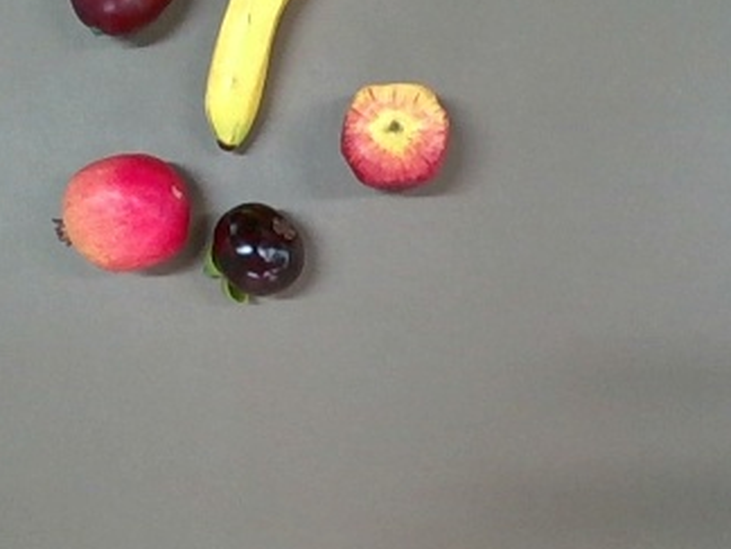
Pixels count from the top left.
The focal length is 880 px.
Query: Slicing the image top to bottom at a point between the apple at (x=398, y=125) and the dark fruit at (x=258, y=247), would the apple at (x=398, y=125) be in the right or left half?
Result: right
Query: Would it be false to say the dark fruit at (x=258, y=247) is to the right of the red fruit at (x=127, y=204) from the camera's view?
Result: no
Query: If the aim is to nudge the apple at (x=398, y=125) so it ends up further from the red fruit at (x=127, y=204), should the gripper contact the apple at (x=398, y=125) on its right or left side from the camera's perspective?
Result: left
Query: In a y-up frame laid over the photo, is the y component of the offset vector from the apple at (x=398, y=125) toward the dark fruit at (x=258, y=247) negative or positive?
Result: negative
